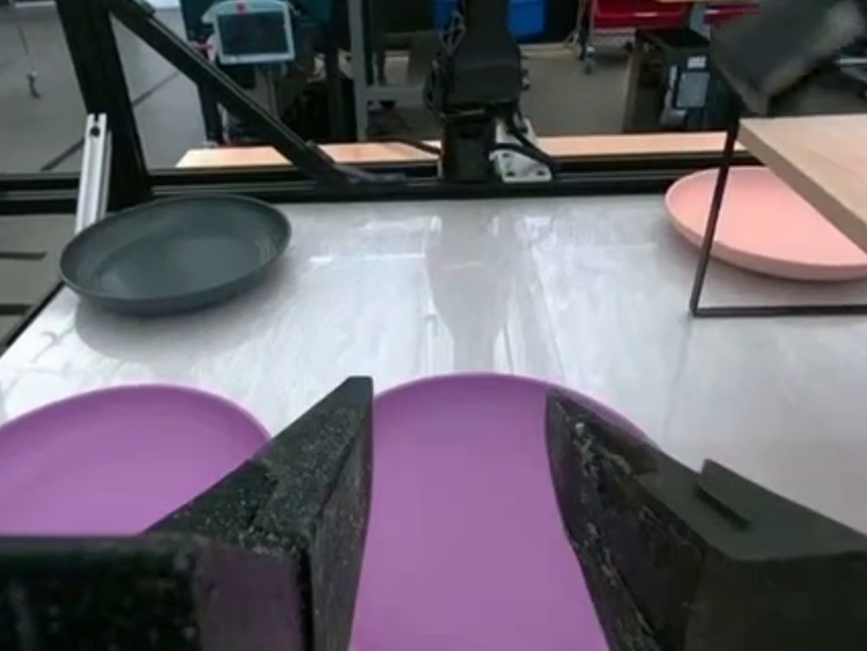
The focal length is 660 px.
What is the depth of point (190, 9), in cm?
250.6
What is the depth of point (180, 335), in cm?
49.5
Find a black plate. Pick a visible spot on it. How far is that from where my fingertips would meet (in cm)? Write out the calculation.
Where the fingertips would meet: pixel (451, 400), depth ≈ 10.9 cm
Black plate: pixel (176, 254), depth ≈ 60.4 cm
Forward = object depth − fingertip depth = 60.4 − 10.9 = 49.5 cm
Right of the fingertips ≈ -20.3 cm
Down from the fingertips ≈ -4.9 cm
Straight-line distance = √(forward² + right² + down²) = √(49.5² + (-20.3)² + (-4.9)²) = 53.7 cm
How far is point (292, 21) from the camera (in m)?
2.47
